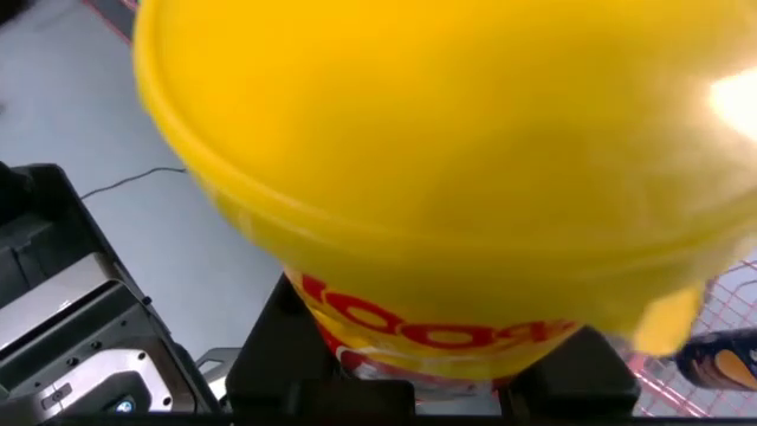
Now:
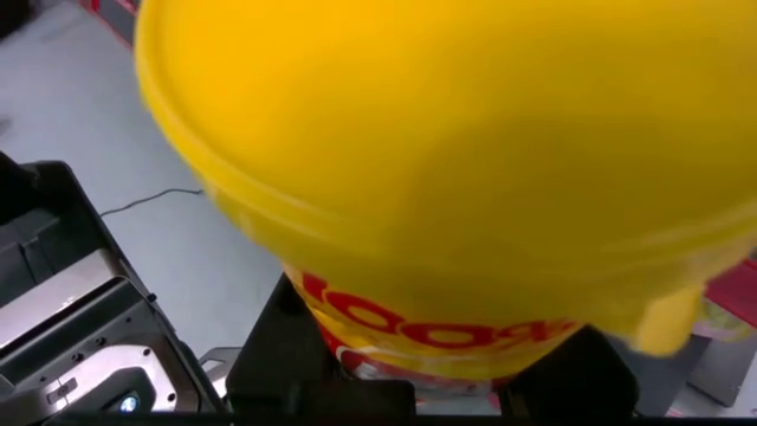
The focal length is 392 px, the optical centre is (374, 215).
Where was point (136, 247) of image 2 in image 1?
[123, 223]
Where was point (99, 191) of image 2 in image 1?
[89, 170]
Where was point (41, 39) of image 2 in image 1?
[36, 28]
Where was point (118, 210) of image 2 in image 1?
[105, 188]
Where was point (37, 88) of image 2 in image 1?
[31, 74]
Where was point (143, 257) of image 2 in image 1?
[129, 232]
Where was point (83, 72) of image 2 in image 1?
[75, 59]
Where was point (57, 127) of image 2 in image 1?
[49, 111]
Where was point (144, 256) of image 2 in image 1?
[131, 231]
